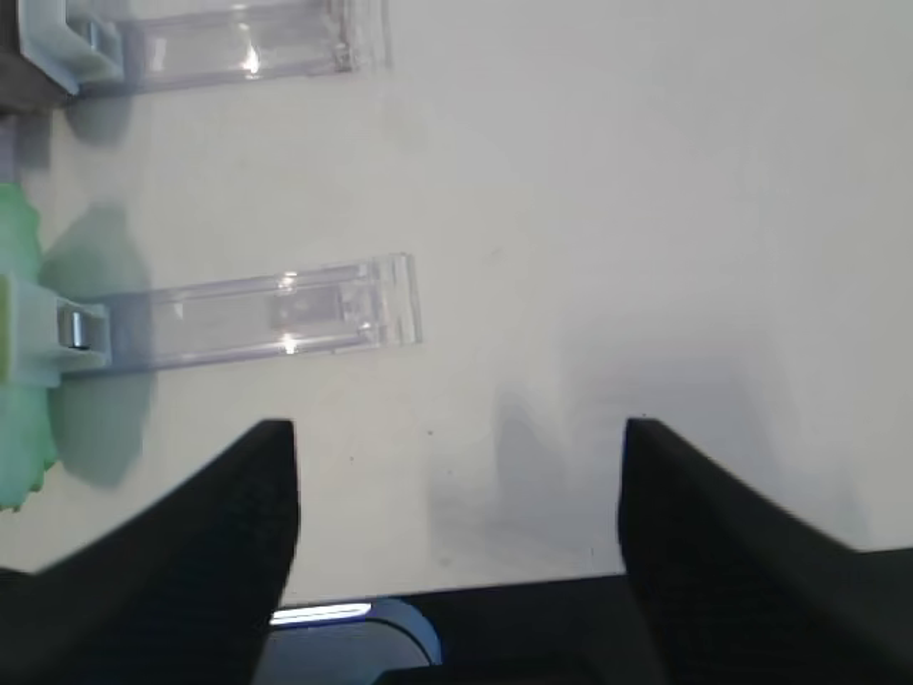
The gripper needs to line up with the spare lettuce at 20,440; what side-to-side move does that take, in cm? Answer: 15.5 centimeters left
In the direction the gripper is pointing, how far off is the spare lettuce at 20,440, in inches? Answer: 4.4 inches
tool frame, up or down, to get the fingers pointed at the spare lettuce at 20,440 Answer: down
